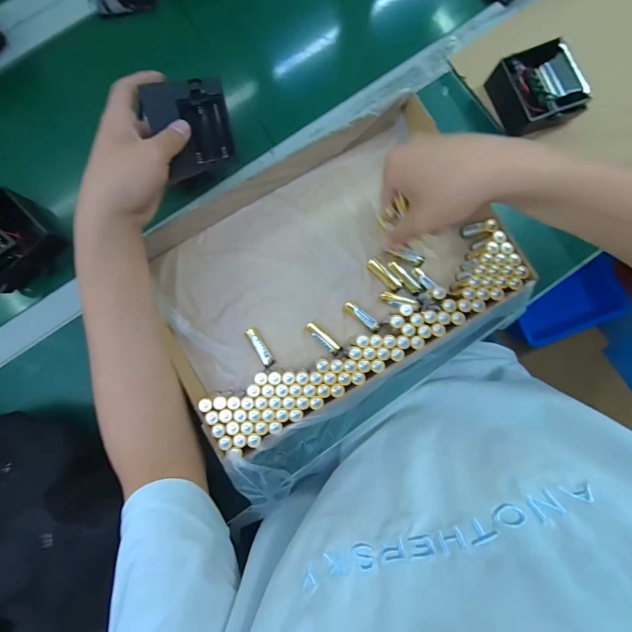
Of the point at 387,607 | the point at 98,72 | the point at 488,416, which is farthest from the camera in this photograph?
the point at 98,72

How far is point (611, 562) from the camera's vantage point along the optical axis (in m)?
0.170

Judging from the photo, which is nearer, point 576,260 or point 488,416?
point 488,416

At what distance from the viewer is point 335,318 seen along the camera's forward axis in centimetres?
40.0

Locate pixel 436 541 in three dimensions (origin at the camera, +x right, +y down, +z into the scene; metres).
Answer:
(0.073, 0.138, 0.218)

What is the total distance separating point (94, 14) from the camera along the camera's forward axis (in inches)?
16.85

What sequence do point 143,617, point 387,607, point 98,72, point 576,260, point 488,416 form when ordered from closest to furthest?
point 387,607 → point 143,617 → point 488,416 → point 576,260 → point 98,72

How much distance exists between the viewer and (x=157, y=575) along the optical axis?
0.767 ft

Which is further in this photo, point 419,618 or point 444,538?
point 444,538

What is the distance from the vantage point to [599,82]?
0.675 meters

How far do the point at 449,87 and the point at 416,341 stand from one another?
1.115 feet

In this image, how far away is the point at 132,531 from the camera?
26.8cm

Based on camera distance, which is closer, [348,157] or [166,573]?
[166,573]

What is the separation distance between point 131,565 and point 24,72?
610 mm

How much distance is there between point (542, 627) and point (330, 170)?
40.4cm

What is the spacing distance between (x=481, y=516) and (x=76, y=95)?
2.436 feet

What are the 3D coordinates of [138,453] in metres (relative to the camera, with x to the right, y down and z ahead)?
(-0.164, 0.125, 0.305)

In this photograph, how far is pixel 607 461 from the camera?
22.9 centimetres

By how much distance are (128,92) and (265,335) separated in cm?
27.4

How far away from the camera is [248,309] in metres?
0.392

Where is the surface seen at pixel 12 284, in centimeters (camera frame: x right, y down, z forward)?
(-36.5, -3.9, 37.9)

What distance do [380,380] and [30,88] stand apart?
2.075ft

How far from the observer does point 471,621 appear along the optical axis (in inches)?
6.68
